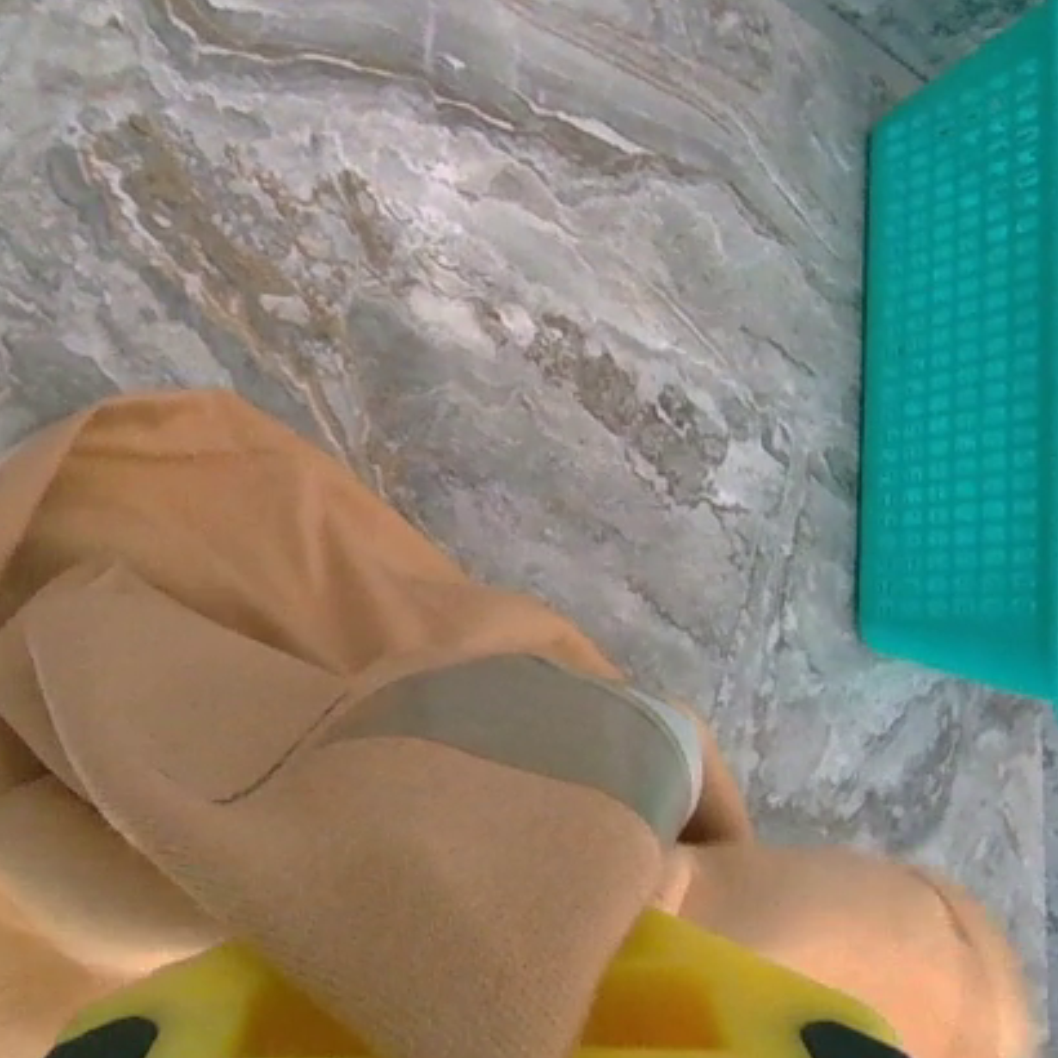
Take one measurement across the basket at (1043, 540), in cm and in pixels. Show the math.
Physical span ≈ 30.5 cm
Edge pixels: (1041, 6), (1041, 698)
Span in the image = 698 − 6 = 692 px
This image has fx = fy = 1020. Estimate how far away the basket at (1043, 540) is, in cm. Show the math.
Depth = focal length × physical span / span in the image = 1020 × 30.5 / 692 = 45.0 cm
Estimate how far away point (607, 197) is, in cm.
38.5
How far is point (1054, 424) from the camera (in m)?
0.41
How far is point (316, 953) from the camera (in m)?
0.07
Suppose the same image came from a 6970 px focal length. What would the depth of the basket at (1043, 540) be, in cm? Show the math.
Depth = focal length × physical span / span in the image = 6970 × 30.5 / 692 = 307.2 cm
